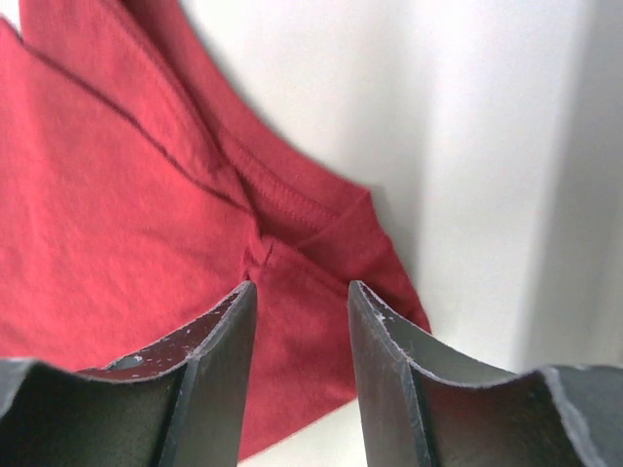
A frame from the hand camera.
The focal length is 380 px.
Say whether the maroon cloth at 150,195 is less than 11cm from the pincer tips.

Yes

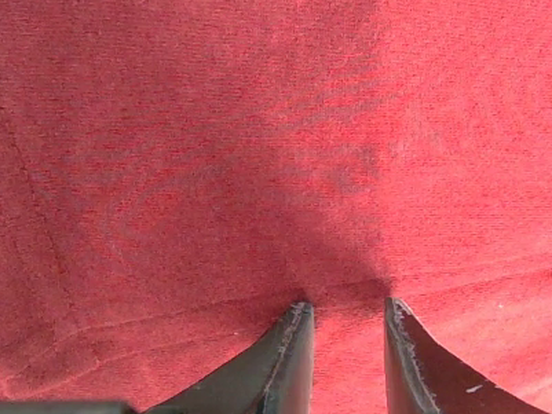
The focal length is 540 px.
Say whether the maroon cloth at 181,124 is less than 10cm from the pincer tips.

Yes

